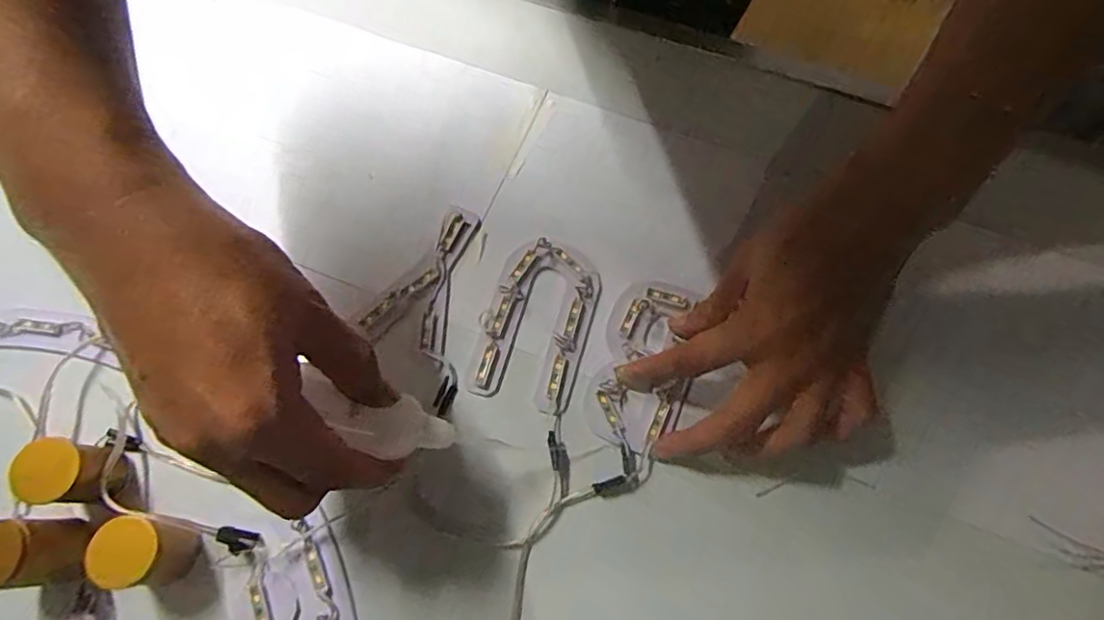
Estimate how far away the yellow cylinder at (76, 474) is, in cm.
32.9
